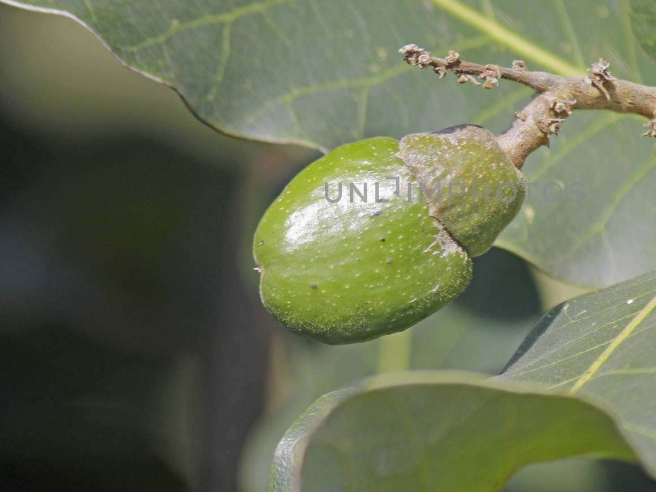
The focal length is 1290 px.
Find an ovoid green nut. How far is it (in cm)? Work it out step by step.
Pixel: (383, 232)
Endpoints: (264, 301), (508, 159)
Apparent span = √((508 − 264)² + (301 − 159)²) = 282 px
True span ≈ 2.5 cm
Distance from the camera = focal length × true span / apparent span = 1290 × 2.5 / 282 = 11.4 cm
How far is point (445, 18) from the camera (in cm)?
15.1
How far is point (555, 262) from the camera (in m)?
0.15
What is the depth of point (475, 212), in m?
0.12
